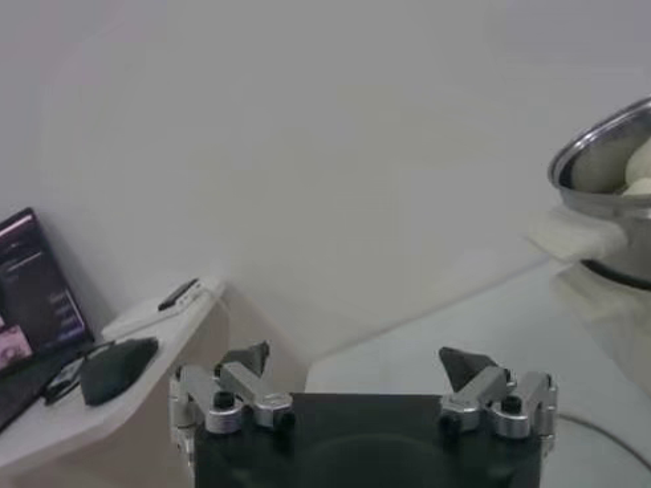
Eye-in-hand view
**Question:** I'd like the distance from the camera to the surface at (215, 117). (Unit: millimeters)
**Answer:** About 662 millimeters

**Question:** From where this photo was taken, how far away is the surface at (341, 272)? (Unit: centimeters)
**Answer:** About 71.5 centimeters

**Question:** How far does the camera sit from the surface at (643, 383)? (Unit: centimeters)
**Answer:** About 37.6 centimeters

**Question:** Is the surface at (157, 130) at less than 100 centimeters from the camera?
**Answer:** Yes

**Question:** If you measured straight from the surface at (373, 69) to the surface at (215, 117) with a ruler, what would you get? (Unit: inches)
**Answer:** About 9.6 inches

